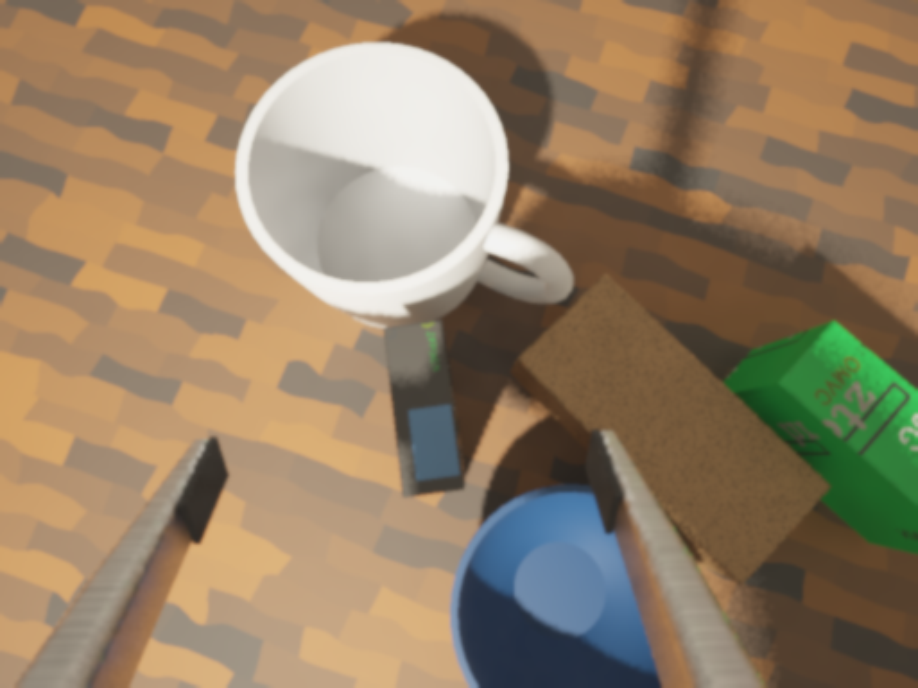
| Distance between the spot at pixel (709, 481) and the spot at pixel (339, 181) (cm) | 19 |
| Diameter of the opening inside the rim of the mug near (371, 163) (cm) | 8 |
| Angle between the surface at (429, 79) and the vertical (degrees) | 1 |
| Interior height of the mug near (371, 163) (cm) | 7 |
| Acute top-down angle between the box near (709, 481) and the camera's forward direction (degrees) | 39 |
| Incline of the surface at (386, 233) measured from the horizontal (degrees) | 0 |
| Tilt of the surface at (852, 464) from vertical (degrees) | 0 |
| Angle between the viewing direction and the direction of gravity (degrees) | 11 |
